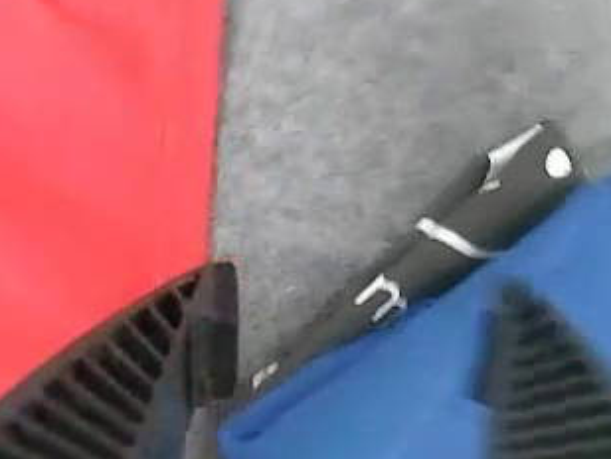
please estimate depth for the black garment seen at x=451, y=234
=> It's roughly 30.5 cm from the lens.
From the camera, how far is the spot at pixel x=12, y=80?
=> The spot at pixel x=12, y=80 sits about 27.7 cm away.
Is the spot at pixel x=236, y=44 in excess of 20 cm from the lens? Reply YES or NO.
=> YES
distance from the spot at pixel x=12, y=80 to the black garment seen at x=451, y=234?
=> About 15.2 cm apart.
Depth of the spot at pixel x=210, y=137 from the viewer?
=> I'd estimate 29.6 cm.
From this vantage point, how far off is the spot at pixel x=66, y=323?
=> The depth is 28.7 cm.
